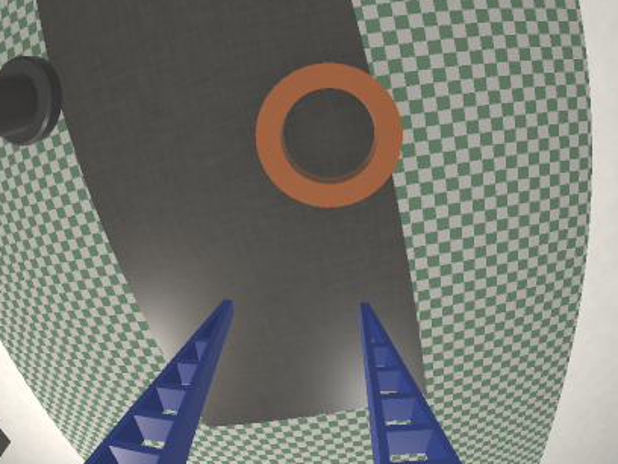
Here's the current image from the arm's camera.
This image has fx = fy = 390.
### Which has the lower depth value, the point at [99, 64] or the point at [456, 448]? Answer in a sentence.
When the point at [99, 64] and the point at [456, 448] are compared by distance to the camera, the closer is the point at [99, 64].

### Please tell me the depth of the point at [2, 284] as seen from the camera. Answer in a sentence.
In camera coordinates, the point at [2, 284] has a depth of 0.394m.

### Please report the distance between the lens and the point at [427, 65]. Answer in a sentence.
From where the picture was taken, the point at [427, 65] is about 0.293m away.

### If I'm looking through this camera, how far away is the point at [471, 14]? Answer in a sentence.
The point at [471, 14] sits 0.273m from the camera.

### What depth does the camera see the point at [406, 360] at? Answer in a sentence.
The point at [406, 360] lies at roughly 0.402m from the camera.

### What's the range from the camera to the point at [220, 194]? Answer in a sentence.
The camera depth at the point at [220, 194] is 0.341m.

